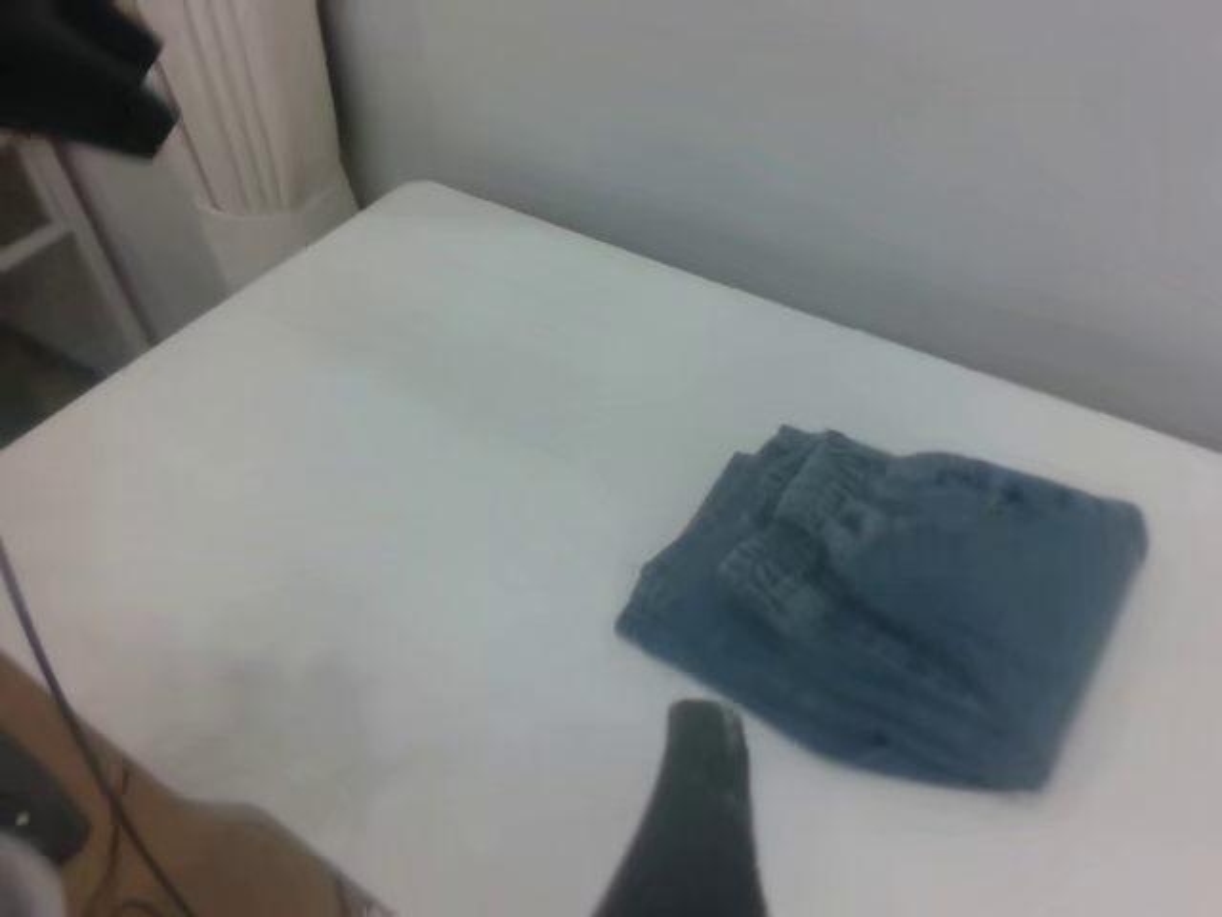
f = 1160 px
The width of the pants at (898,604) is 0.265 m.
The pants at (898,604) is at a depth of 0.678 m.
